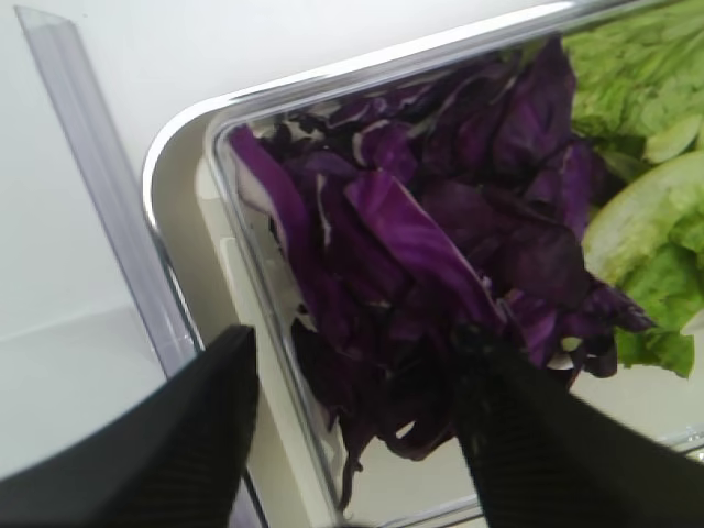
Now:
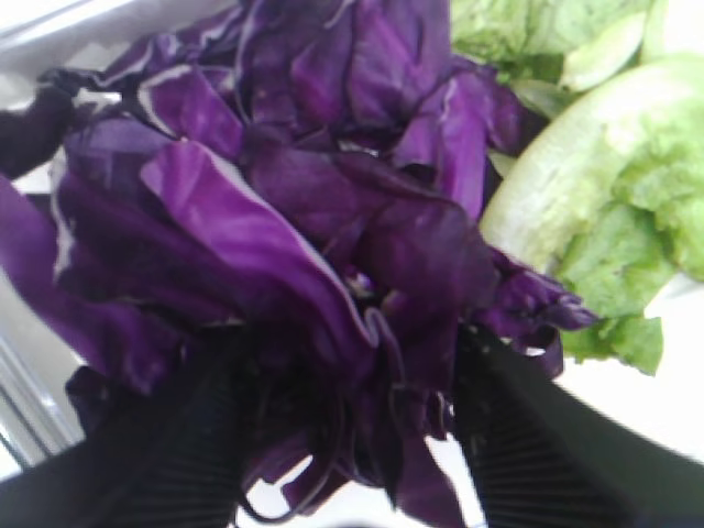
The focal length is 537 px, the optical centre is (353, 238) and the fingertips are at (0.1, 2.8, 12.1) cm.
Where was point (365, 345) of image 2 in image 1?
[498, 321]
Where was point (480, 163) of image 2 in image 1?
[583, 205]
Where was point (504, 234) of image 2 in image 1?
[588, 260]
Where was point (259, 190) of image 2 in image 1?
[426, 209]
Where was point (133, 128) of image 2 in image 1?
[333, 158]
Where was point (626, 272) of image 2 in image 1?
[668, 300]
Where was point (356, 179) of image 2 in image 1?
[498, 207]
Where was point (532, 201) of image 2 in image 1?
[612, 237]
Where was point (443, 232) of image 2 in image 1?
[557, 249]
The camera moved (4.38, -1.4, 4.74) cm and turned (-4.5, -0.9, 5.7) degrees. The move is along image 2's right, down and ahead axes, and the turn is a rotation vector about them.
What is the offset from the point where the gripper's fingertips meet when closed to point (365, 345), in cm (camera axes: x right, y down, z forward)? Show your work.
Same point in image 1: (498, 321)
Lens distortion: small
Corrected for the turn = (498, 321) rotated by (4.5, 0.9, -5.7) degrees = (511, 263)
Disparity in x = 511 - 365 = 146 px
Pixels from centre = 511 - 353 = 158 px
Depth = (focal length * move right - pixels from centre * move ahead) / disparity = (537 * 4.38 - 158 * 4.74) / 146 = (2352.06 - 748.92) / 146 = 1603.14 / 146 = 11.0 cm
Right of the camera = (x - centre x) * depth / focal length = (365 - 353) * 11.0 / 537 = 0.2 cm
Down from the camera = (y - centre y) * depth / focal length = (345 - 238) * 11.0 / 537 = 2.2 cm
Offset = (right, down, depth) - fingertips = (0.2, 2.2, 11.0) - (0.1, 2.8, 12.1) = (0.1, -0.6, -1.1) cm
If I closed now, would that point be between the fingertips? yes
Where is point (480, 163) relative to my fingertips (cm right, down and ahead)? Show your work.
Same point in image 1: (583, 205)
Lens distortion: small
Corrected for the turn = (583, 205) rotated by (4.5, 0.9, -5.7) degrees = (589, 138)
Disparity in x = 589 - 480 = 109 px
Pixels from centre = 589 - 353 = 236 px
Depth = (focal length * move right - pixels from centre * move ahead) / disparity = (537 * 4.38 - 236 * 4.74) / 109 = (2352.06 - 1118.64) / 109 = 1233.42 / 109 = 11.3 cm
Right of the camera = (x - centre x) * depth / focal length = (480 - 353) * 11.3 / 537 = 2.7 cm
Down from the camera = (y - centre y) * depth / focal length = (163 - 238) * 11.3 / 537 = -1.6 cm
Offset = (right, down, depth) - fingertips = (2.7, -1.6, 11.3) - (0.1, 2.8, 12.1) = (2.6, -4.4, -0.8) cm
If I closed now, would that point be between the fingertips? no
